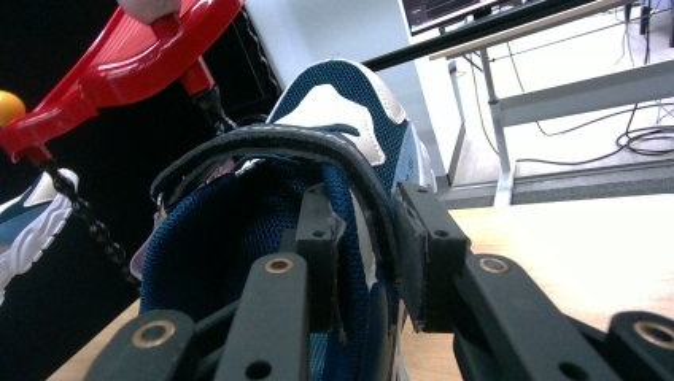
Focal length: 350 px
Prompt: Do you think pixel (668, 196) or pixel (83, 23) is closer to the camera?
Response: pixel (668, 196)

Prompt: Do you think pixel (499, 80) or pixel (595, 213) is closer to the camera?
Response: pixel (595, 213)

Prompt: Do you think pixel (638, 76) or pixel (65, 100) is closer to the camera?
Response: pixel (65, 100)

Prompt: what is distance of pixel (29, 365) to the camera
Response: 0.954 m

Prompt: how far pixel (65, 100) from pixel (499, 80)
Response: 1.686 m

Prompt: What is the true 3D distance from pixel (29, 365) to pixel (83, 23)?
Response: 1.100 m

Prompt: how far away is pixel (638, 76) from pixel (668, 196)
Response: 1.326 m

